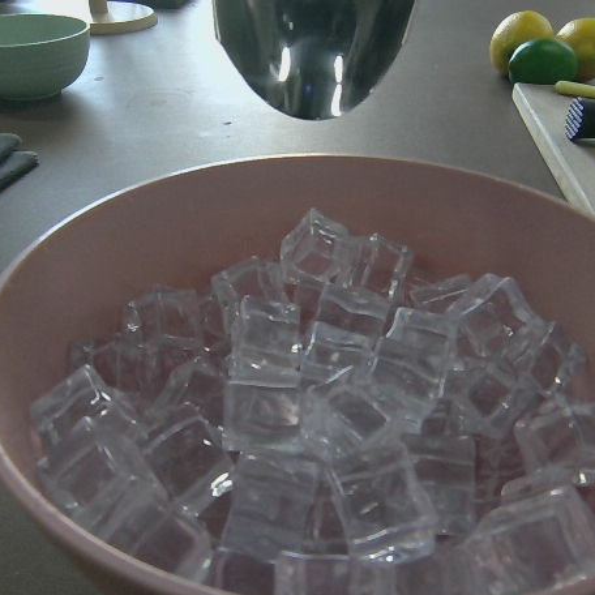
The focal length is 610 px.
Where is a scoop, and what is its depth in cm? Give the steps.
Position in the image: (312, 58)
Edges: (231, 60), (393, 60)
Size in pixels = 393 − 231 = 162 px
True size ≈ 5.9 cm
Distance = focal length × true size / size in pixels = 610 × 5.9 / 162 = 22.2 cm
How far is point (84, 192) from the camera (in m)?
0.431
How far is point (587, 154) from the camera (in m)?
0.468
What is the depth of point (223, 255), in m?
0.275
